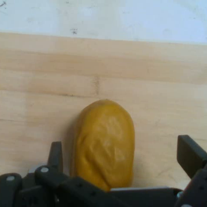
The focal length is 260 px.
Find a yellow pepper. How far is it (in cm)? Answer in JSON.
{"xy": [104, 144], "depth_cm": 20.6}
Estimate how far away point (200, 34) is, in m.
0.295
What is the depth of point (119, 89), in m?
0.276
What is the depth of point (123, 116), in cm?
22.1
